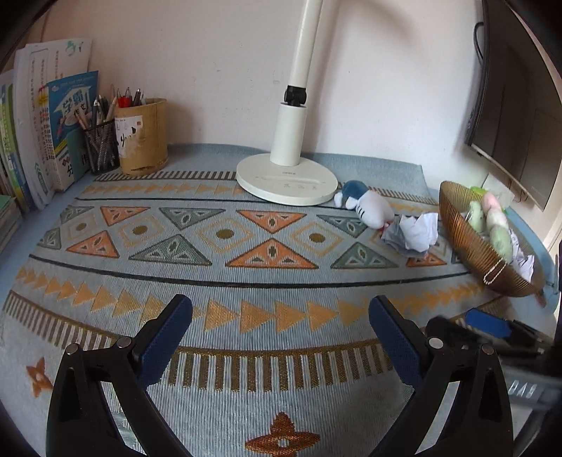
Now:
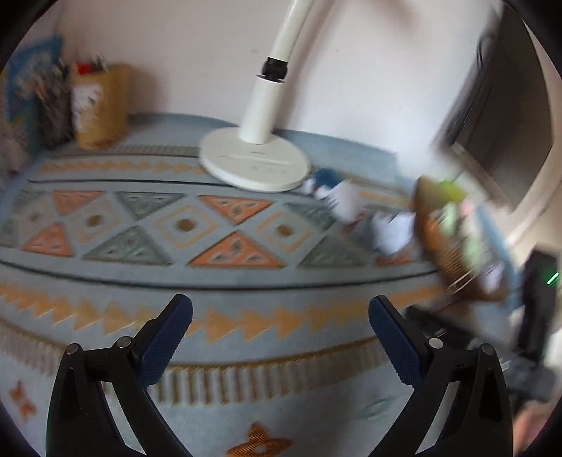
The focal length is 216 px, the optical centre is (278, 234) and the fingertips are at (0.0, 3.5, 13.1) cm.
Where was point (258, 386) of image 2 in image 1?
[287, 375]
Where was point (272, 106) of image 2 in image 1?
[297, 130]
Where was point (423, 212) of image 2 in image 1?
[448, 214]
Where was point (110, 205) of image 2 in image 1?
[154, 218]
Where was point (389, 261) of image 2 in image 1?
[420, 263]
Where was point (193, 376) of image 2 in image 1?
[221, 362]
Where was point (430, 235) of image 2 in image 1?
[458, 235]
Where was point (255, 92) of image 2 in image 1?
[280, 118]
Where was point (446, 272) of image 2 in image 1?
[477, 270]
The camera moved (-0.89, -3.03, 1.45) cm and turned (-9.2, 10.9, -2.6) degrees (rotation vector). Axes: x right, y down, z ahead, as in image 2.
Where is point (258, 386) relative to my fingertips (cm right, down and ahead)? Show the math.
Match in image 1: (287, 375)
Lens distortion: too large to triangulate
Depth ≈ 12.2 cm
Right of the camera ≈ -1.4 cm
Down from the camera ≈ 10.4 cm
Offset = (right, down, depth) - fingertips = (-1.4, 10.4, 12.2) - (0.0, 3.5, 13.1) = (-1.4, 6.9, -0.9) cm
Would the fingertips close on that exact spot? no
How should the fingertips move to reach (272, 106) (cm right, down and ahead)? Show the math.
Match in image 1: (297, 130)
Lens distortion: too large to triangulate
Depth ≈ 26.0 cm
Right of the camera ≈ -0.9 cm
Down from the camera ≈ -17.7 cm
Offset = (right, down, depth) - fingertips = (-0.9, -17.7, 26.0) - (0.0, 3.5, 13.1) = (-0.9, -21.2, 12.9) cm
Would the fingertips close on that exact spot? no
